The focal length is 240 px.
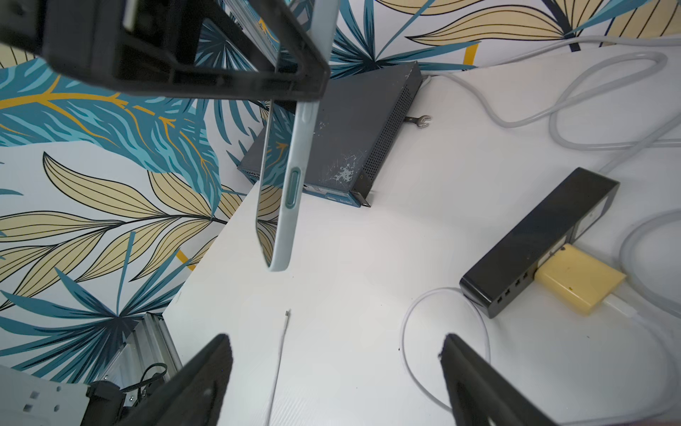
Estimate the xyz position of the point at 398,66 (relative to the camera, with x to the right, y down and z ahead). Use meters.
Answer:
(0.126, -0.268, 0.478)

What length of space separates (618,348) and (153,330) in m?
0.752

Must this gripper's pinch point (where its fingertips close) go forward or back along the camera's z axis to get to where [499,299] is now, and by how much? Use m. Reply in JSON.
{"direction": "forward", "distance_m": 0.125}

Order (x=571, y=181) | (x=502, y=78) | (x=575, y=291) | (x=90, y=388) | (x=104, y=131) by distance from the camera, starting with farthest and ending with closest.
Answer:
(x=104, y=131), (x=502, y=78), (x=90, y=388), (x=571, y=181), (x=575, y=291)

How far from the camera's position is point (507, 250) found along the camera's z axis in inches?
8.84

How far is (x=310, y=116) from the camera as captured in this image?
0.382ft

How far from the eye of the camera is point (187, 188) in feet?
2.046

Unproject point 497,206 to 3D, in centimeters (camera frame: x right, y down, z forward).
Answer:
(20.3, -0.4, 29.9)

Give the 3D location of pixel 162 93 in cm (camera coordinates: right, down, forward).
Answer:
(-5.6, -3.5, 7.7)

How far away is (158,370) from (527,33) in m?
0.858

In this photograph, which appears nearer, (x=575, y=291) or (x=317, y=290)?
(x=575, y=291)

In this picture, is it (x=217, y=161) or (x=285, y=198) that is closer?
(x=285, y=198)

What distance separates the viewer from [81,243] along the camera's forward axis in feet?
1.642

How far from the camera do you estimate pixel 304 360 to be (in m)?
0.323

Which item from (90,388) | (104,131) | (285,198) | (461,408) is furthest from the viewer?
(104,131)

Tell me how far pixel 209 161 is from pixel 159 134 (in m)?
0.121

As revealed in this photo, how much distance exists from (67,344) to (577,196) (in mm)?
899

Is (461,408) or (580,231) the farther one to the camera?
(580,231)

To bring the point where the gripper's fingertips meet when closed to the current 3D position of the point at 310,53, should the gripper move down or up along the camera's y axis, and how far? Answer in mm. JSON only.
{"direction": "up", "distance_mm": 114}

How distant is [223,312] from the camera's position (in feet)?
1.506

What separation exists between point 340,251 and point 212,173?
470 millimetres

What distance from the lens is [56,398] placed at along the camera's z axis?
265mm

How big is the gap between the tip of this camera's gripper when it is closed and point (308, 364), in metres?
0.265

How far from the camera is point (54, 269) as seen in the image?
0.480 m

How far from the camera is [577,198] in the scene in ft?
0.711

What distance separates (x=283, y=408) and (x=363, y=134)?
1.328 feet

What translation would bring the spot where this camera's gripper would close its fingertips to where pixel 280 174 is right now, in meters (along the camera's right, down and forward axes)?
(-0.032, -0.069, 0.043)
